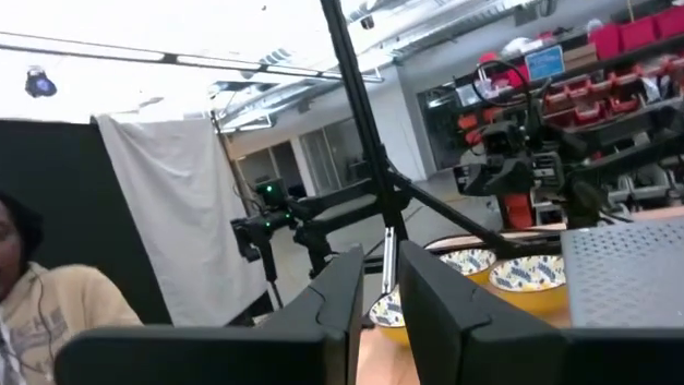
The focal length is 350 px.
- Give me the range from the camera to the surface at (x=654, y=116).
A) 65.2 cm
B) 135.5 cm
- A
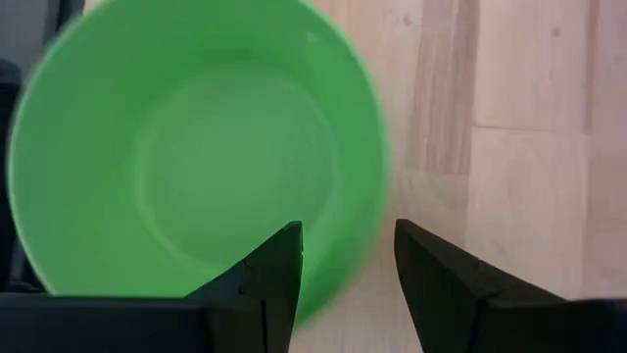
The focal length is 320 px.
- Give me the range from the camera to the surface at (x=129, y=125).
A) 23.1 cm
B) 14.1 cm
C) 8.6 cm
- B
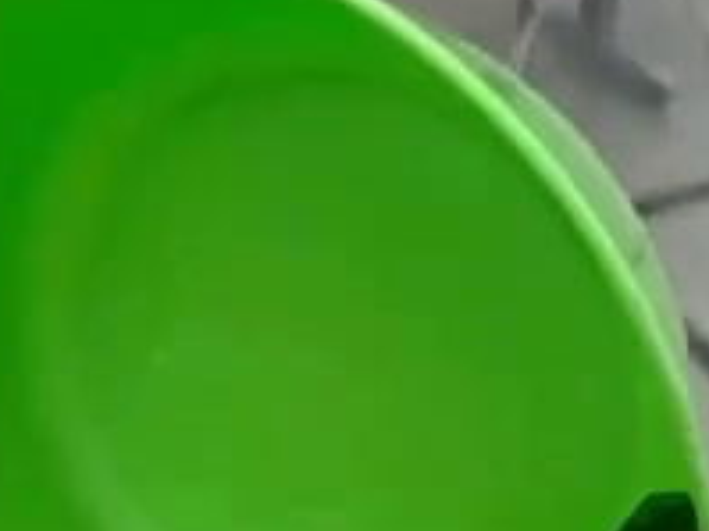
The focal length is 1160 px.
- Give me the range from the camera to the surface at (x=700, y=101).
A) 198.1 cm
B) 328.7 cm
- B
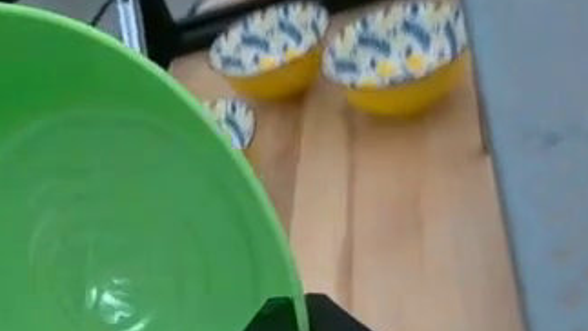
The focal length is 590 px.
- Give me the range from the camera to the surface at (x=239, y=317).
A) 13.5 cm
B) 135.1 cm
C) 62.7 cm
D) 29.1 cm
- A
